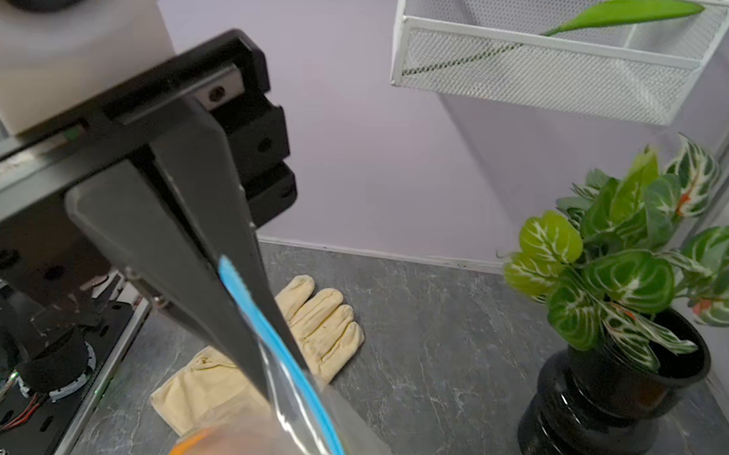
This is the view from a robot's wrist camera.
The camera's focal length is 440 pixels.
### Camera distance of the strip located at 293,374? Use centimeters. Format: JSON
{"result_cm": 10.1}

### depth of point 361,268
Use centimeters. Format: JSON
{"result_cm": 65.0}

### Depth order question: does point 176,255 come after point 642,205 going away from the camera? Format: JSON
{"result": false}

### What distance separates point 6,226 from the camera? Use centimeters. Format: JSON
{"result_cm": 10.8}

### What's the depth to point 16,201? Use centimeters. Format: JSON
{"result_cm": 10.9}

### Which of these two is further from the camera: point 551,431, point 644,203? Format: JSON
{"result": "point 551,431"}

